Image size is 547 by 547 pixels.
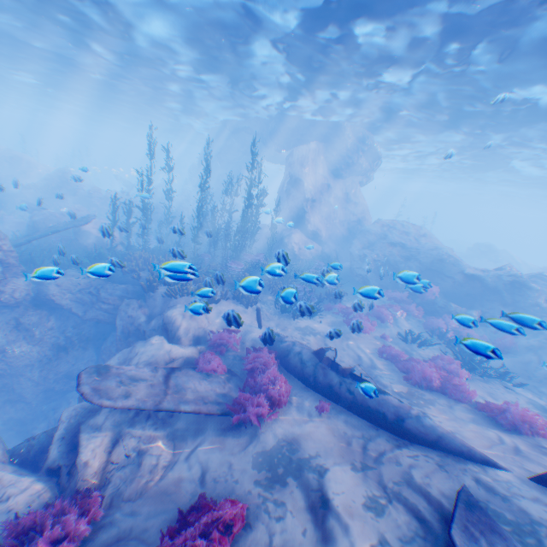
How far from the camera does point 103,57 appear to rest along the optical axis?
19078 mm

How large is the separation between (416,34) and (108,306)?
1737cm

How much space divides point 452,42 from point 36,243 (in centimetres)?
2438

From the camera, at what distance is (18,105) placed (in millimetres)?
47406

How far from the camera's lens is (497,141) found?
21312 mm

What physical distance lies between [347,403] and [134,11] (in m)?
18.8

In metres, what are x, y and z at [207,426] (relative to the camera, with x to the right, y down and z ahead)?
(-1.71, 3.93, 7.04)

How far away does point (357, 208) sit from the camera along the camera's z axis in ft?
82.6

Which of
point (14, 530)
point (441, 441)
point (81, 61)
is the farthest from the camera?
point (81, 61)

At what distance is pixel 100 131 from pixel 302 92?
210ft

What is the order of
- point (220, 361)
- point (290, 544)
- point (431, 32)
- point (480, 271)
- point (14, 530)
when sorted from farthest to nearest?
point (480, 271)
point (431, 32)
point (220, 361)
point (14, 530)
point (290, 544)

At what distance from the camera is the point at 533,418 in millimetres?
7254

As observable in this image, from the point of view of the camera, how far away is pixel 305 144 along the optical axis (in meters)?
24.8

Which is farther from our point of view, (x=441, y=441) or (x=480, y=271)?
(x=480, y=271)

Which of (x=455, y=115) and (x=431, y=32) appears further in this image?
(x=455, y=115)

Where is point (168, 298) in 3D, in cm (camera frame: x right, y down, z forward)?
(-487, 117, 1271)

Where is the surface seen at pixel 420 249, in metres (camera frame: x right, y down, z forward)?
(10.75, -1.79, 20.06)

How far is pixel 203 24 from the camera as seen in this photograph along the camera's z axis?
1283 centimetres

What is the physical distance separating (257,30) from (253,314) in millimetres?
13188

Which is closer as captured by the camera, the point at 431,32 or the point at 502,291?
the point at 431,32

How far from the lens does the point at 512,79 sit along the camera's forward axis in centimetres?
1265

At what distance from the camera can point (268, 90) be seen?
1944 centimetres

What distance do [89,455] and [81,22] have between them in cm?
2064
